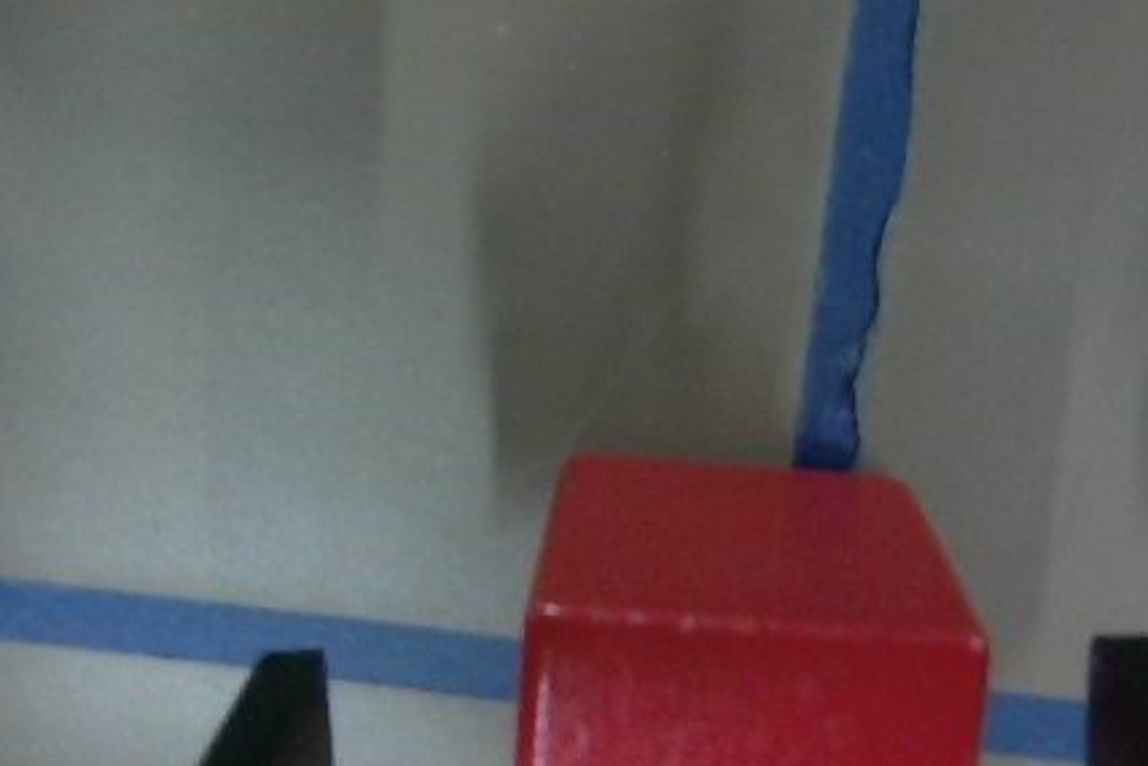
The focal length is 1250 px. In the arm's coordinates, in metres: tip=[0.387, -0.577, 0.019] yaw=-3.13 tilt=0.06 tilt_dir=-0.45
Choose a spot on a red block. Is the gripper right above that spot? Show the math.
Red block: at (748, 667)
Spot straight below the gripper: (699, 670)
Offset right in the picture ≈ 0.005 m
Offset up in the picture ≈ 0.013 m
Picture right, in the arm's axes = (cos(yaw), sin(yaw)) = (cos(-3.13), sin(-3.13)) = (-1.000, -0.012)
Picture up, in the arm's axes = (-sin(yaw), cos(yaw)) = (0.012, -1.000)
Move = offset right × picture right + offset up × picture up = 0.005 × (-1.000, -0.012) + 0.013 × (0.012, -1.000) = (-0.005, -0.013) m
Goal = tip + move = (0.387, -0.577) + (-0.005, -0.013) = (0.382, -0.590) m
Length of the move = √((-0.005)² + (-0.013)²) = 0.014 m
Lined up (within 0.02 m)? 0.014 < 0.02, so yes
